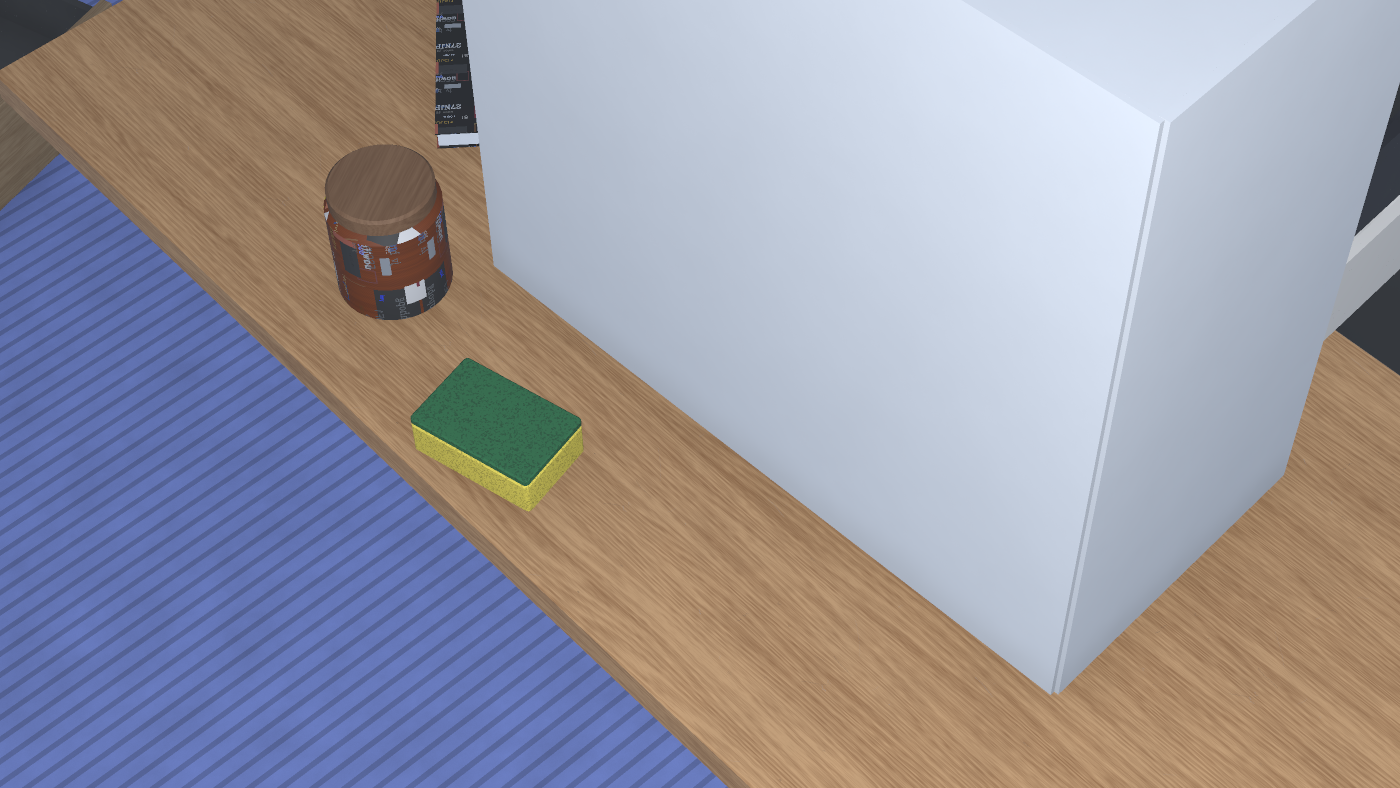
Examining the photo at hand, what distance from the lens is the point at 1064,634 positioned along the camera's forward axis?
4.835ft

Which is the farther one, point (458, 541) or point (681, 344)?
point (458, 541)

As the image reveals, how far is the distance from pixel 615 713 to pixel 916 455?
34.04 inches

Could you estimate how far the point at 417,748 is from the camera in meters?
2.25

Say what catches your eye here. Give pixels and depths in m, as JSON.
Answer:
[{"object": "sponge", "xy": [497, 434], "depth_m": 1.612}]

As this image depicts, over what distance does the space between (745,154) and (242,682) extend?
3.526ft

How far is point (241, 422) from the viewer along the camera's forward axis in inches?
97.84

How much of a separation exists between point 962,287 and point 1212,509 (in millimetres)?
313

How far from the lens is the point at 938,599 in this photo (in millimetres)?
1558

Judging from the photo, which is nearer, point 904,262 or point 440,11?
point 904,262

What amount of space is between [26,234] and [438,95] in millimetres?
973

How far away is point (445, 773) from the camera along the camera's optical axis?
223.3cm

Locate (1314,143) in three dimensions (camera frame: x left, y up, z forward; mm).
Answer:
(-324, 132, 1294)

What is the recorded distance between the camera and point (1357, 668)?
1534 mm

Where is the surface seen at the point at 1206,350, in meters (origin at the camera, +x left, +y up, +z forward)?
(-0.280, 0.024, 1.357)

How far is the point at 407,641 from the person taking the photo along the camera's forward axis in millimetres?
2321

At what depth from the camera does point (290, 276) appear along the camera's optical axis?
1.75 meters
